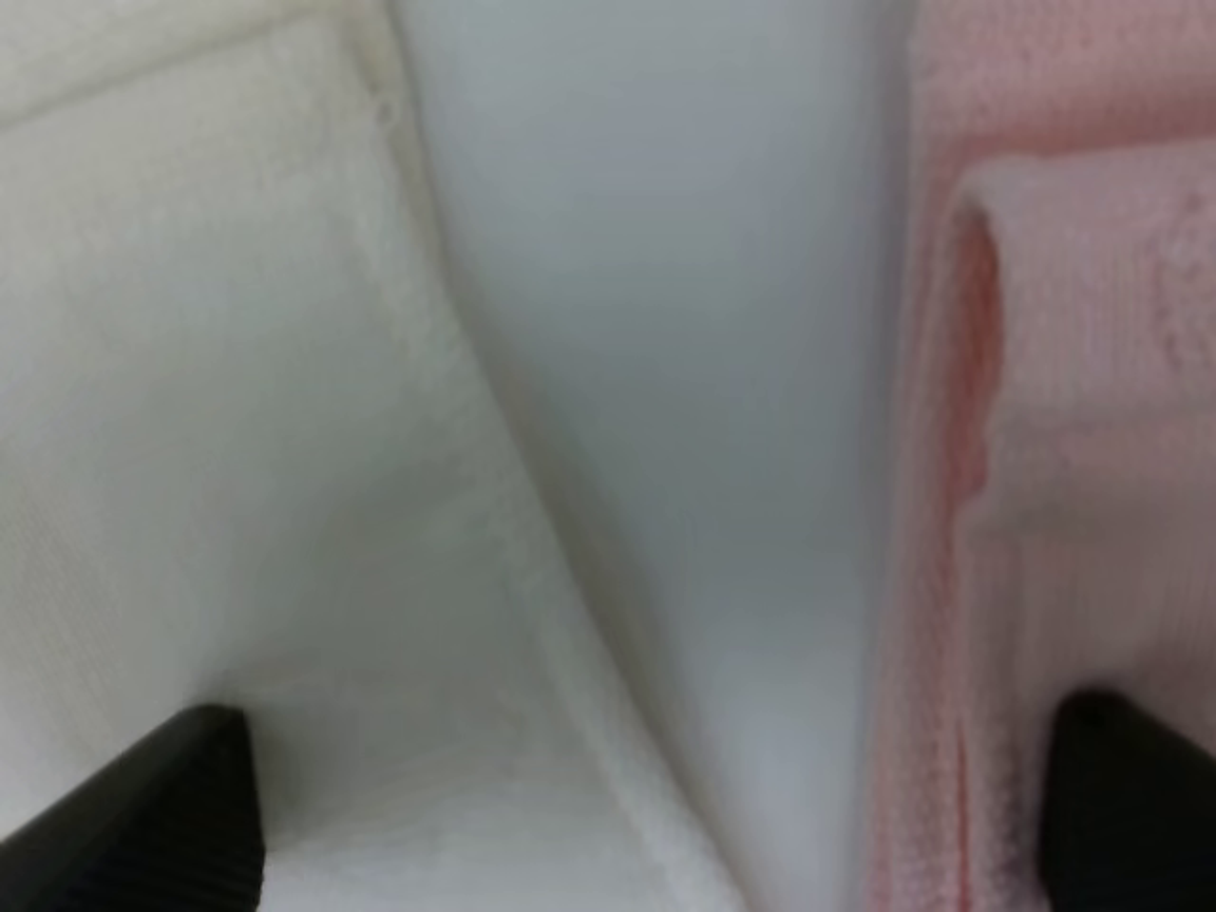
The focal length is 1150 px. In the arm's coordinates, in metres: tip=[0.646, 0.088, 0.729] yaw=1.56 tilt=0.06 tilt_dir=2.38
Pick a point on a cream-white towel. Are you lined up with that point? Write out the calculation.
Cream-white towel: pixel (230, 437)
Going straight down, the gripper lands at: (650, 745)
Offset right in the image ≈ -0.041 m
Offset up in the image ≈ 0.035 m
Image right, in the arm's axes = (cos(yaw), sin(yaw)) = (cos(1.56), sin(1.56)) = (0.011, 1.000)
Image up, in the arm's axes = (-sin(yaw), cos(yaw)) = (-1.000, 0.011)
Move = offset right × image right + offset up × image up = -0.041 × (0.011, 1.000) + 0.035 × (-1.000, 0.011) = (-0.035, -0.041) m
Target = tip + move = (0.646, 0.088) + (-0.035, -0.041) = (0.611, 0.047) m
Distance to move = √((-0.035)² + (-0.041)²) = 0.054 m
Lined up (within 0.02 m)? 0.054 ≥ 0.02, so no
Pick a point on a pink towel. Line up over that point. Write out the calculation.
Pink towel: pixel (1064, 477)
Going straight down, the gripper lands at: (650, 745)
Offset right in the image ≈ 0.036 m
Offset up in the image ≈ 0.034 m
Image right, in the arm's axes = (cos(yaw), sin(yaw)) = (cos(1.56), sin(1.56)) = (0.011, 1.000)
Image up, in the arm's axes = (-sin(yaw), cos(yaw)) = (-1.000, 0.011)
Move = offset right × image right + offset up × image up = 0.036 × (0.011, 1.000) + 0.034 × (-1.000, 0.011) = (-0.034, 0.036) m
Target = tip + move = (0.646, 0.088) + (-0.034, 0.036) = (0.612, 0.124) m
Distance to move = √((-0.034)² + 0.036²) = 0.050 m
Lined up already (within 0.02 m)? 0.050 ≥ 0.02, so no
